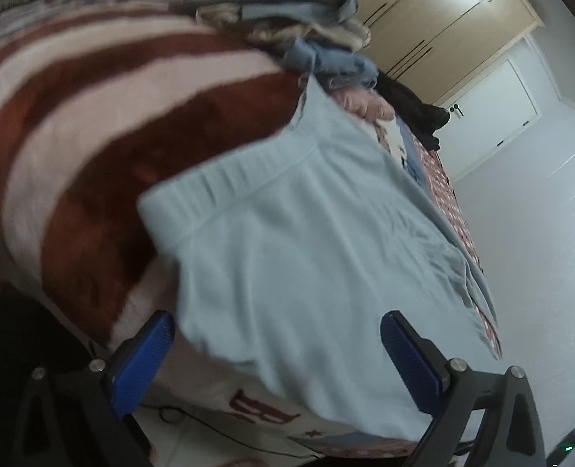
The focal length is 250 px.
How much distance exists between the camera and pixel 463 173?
2.409 meters

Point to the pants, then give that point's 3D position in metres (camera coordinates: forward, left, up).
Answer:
(304, 243), at (0.150, -0.010, -0.006)

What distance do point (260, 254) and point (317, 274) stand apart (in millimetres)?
39

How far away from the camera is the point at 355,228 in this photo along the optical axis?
0.618 feet

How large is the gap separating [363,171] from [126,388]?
0.876 ft

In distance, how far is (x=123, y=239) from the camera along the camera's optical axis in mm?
103

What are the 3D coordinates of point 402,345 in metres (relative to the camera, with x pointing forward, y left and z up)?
(0.090, -0.050, -0.047)

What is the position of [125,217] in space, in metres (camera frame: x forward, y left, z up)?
(0.107, 0.082, 0.009)

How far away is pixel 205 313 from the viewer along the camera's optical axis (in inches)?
4.08

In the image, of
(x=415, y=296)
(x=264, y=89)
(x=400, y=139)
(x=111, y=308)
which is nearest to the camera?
(x=111, y=308)

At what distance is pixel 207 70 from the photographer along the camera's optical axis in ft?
0.650

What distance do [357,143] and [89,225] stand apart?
0.881ft

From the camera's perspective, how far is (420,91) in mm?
1599

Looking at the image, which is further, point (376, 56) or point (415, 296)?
point (376, 56)

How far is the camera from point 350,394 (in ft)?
0.430

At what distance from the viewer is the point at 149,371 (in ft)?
0.252

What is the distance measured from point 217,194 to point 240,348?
0.076m

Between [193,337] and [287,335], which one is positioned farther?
[287,335]
